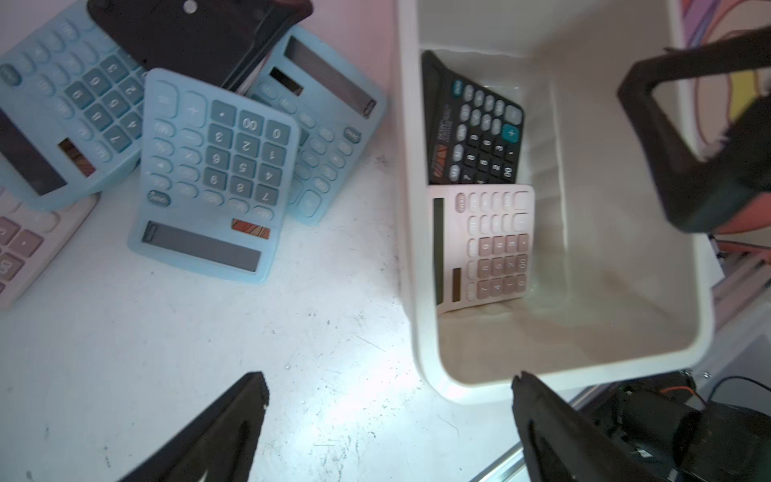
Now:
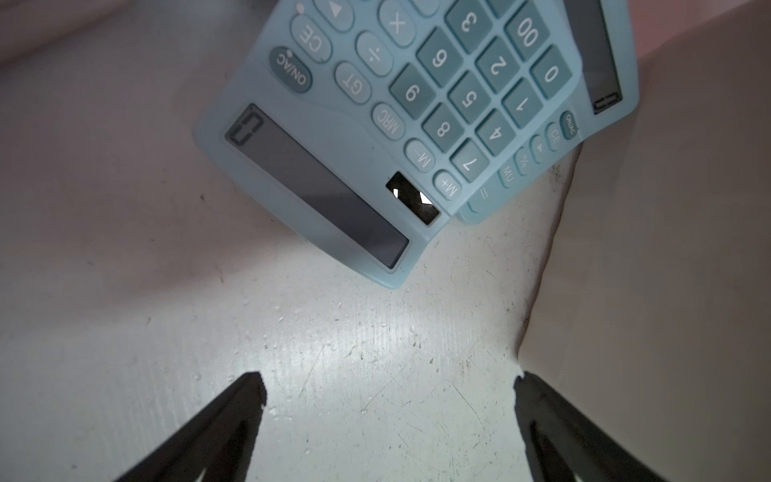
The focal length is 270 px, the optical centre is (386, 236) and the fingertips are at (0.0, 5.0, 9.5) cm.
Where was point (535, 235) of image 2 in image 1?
[382, 210]
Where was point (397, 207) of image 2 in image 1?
[244, 237]
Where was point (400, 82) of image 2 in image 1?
[206, 177]
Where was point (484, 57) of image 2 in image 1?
[238, 145]
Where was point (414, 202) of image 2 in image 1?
[251, 229]
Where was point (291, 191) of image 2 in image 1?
[183, 253]
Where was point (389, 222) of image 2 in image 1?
[243, 246]
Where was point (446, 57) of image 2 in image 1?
[219, 156]
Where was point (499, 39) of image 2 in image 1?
[240, 134]
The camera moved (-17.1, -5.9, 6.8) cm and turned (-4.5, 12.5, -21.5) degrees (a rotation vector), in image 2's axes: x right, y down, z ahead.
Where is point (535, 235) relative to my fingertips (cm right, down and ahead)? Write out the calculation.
In image 1: (382, 210)
Lens distortion: small
Without the rotation = (382, 210) rotated by (4.5, -12.5, 21.5) degrees = (337, 177)
Parallax in x = 337 − 535 = -198 px
Pixels from centre = 337 − 386 = -49 px
Depth = (focal length × move right − pixels from centre × move ahead) ÷ parallax = (270 × (-17.1) − (-49) × 6.8) ÷ (-198) = (-4617 − (-333.2)) ÷ (-198) = -4283.8 ÷ (-198) = 21.6 cm
Right of the camera = (x − centre x) × depth ÷ focal length = (535 − 386) × 21.6 ÷ 270 = 11.9 cm
Down from the camera = (y − centre y) × depth ÷ focal length = (235 − 236) × 21.6 ÷ 270 = -0.1 cm
From the fingertips = (right, down, depth) − fingertips = (11.9, -0.1, 21.6) − (0.0, 5.0, 9.5) = (11.9, -5.1, 12.1) cm
Would closing now pinch that exact spot? no
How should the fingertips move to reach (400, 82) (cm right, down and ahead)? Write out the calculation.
In image 1: (206, 177)
Lens distortion: small
Without the rotation = (206, 177) rotated by (4.5, -12.5, 21.5) degrees = (147, 52)
Parallax in x = 147 − 400 = -253 px
Pixels from centre = 147 − 386 = -239 px
Depth = (focal length × move right − pixels from centre × move ahead) ÷ parallax = (270 × (-17.1) − (-239) × 6.8) ÷ (-253) = (-4617 − (-1625.2)) ÷ (-253) = -2991.8 ÷ (-253) = 11.8 cm
Right of the camera ≈ 0.6 cm
Down from the camera ≈ -6.3 cm
From the fingertips = (right, down, depth) − fingertips = (0.6, -6.3, 11.8) − (0.0, 5.0, 9.5) = (0.6, -11.3, 2.3) cm
Would closing now pinch that exact spot? no
